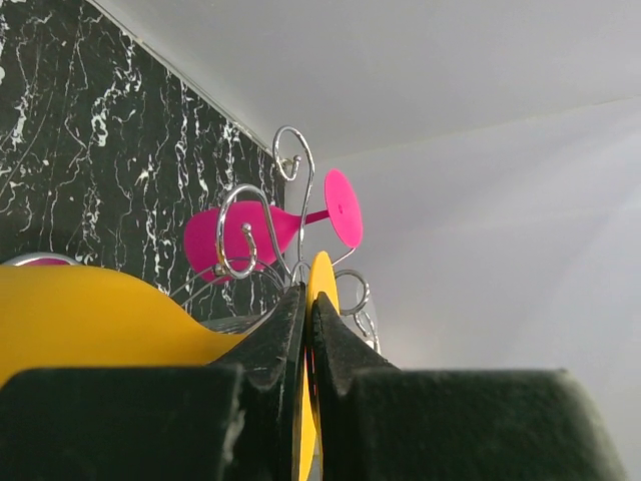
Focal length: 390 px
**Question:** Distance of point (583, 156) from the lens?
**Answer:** I'd say 79.9 cm.

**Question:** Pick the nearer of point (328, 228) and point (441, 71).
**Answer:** Pretty sure it's point (441, 71).

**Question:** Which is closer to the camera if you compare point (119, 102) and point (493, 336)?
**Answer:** Point (119, 102) sits closer.

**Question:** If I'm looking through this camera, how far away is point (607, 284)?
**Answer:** Around 71.6 cm.

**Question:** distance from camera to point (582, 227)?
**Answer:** About 75.9 cm from the camera.

